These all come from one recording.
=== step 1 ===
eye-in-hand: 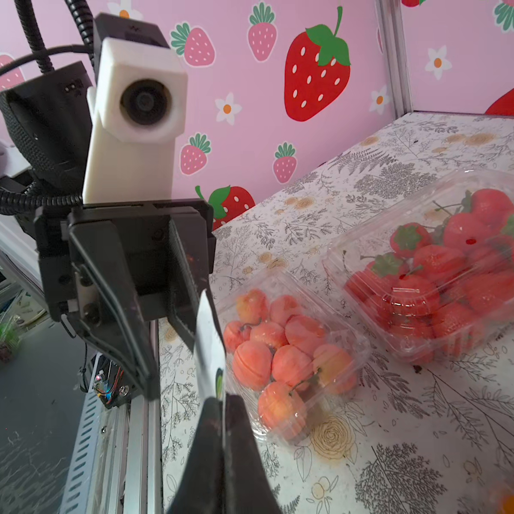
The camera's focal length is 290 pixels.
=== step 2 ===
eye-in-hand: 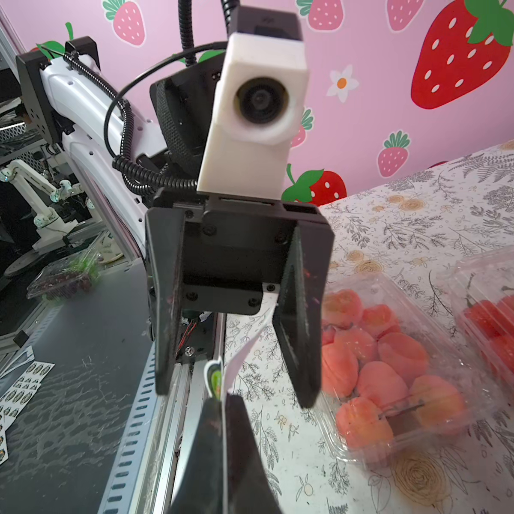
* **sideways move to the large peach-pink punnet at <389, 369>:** right by 15.9cm
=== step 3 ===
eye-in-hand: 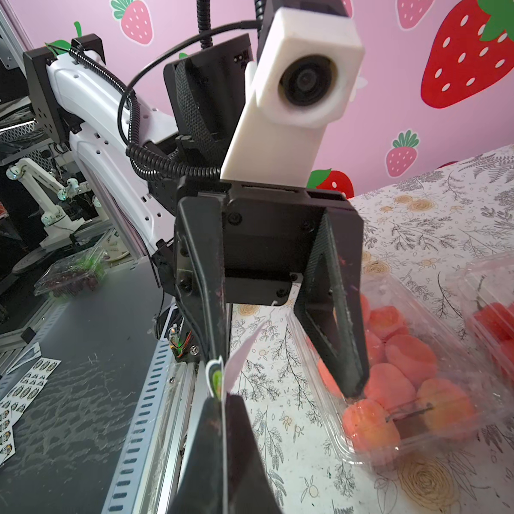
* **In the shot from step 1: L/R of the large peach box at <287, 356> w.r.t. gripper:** right
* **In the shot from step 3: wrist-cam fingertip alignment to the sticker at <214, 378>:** left by 0.2cm, up by 2.5cm
